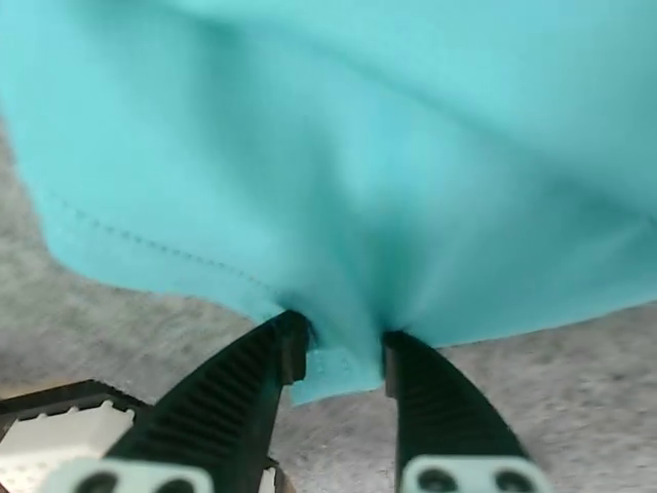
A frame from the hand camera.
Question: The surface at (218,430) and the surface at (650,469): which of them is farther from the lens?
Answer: surface at (650,469)

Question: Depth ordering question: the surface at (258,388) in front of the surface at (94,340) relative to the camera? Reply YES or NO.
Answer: YES

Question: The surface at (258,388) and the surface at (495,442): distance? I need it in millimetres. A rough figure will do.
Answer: 47

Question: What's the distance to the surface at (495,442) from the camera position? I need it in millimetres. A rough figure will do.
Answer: 82

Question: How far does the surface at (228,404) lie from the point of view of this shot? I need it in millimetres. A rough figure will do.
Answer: 92

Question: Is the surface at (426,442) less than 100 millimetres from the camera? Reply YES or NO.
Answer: YES

